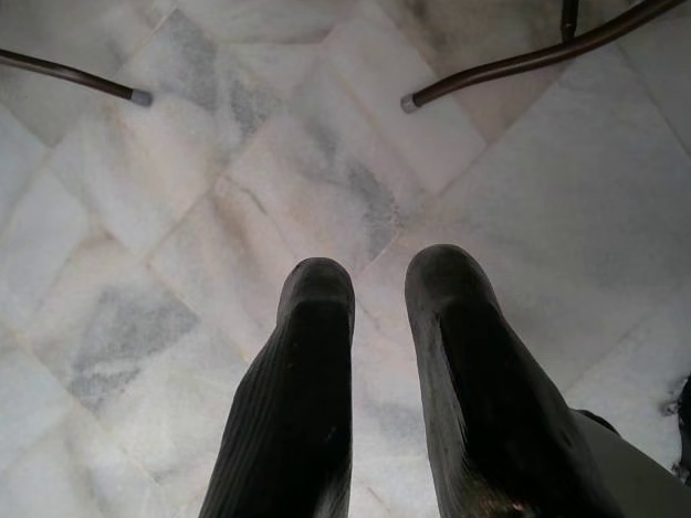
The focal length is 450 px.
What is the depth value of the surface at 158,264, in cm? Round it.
76 cm
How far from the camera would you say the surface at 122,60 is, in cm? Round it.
81 cm
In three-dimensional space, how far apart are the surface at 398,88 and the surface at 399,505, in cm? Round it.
64 cm
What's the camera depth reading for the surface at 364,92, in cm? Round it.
71 cm
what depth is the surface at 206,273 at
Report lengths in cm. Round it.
75 cm
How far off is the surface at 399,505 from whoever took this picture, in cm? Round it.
67 cm
